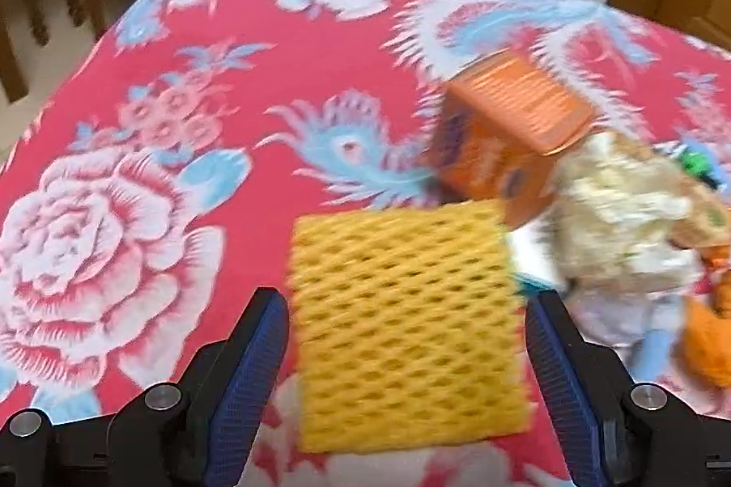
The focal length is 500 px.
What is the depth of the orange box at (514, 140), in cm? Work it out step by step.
Real size ≈ 4.7 cm
Edge pixels: (444, 95), (553, 166)
Apparent size = √((553 - 444)² + (166 - 95)²) = 130 px
Distance from the camera = focal length × real size / apparent size = 500 × 4.7 / 130 = 18.1 cm
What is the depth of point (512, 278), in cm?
17.2
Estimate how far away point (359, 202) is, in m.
0.217
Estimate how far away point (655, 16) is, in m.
1.452
